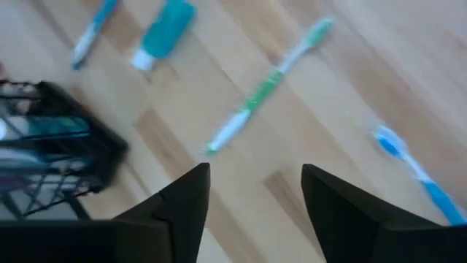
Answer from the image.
(1) Is the blue-and-white toothbrush at pixel (392, 145) rightward of where the gripper currently is?
Solution: yes
(2) Along the line the hand is pointing, how far ahead of the fingertips does the blue-and-white toothbrush at pixel (392, 145) lie? Report lengths in meters. Number only.
Solution: 0.100
(3) Move the end effector until it points at the green toothbrush at pixel (318, 32) — how far in each direction, sideways and vertical? Report lengths in meters. Number only. Count left and up as positive.
Solution: [-0.072, +0.066]
(4) fingertips to the green toothbrush at pixel (318, 32), forward component along the tool axis only? Report lengths in meters. Number only.
Solution: 0.156
